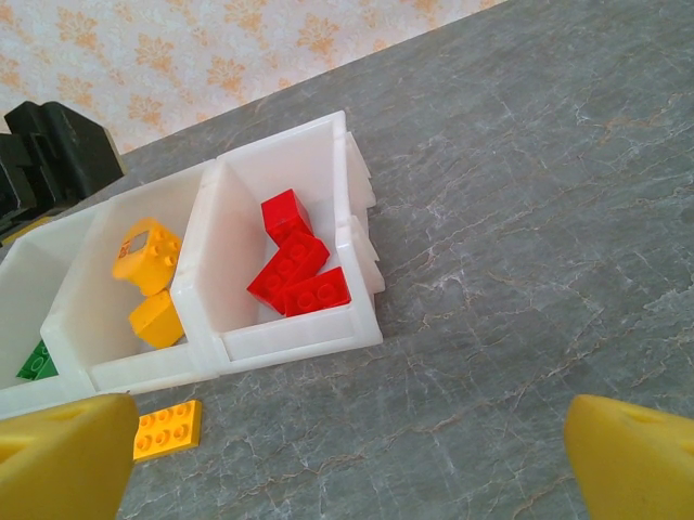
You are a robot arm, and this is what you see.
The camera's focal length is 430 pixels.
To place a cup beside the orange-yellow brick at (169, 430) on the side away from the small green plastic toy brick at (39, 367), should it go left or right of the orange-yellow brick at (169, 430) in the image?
right

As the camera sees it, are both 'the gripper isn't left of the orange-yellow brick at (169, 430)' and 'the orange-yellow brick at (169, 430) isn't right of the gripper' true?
yes

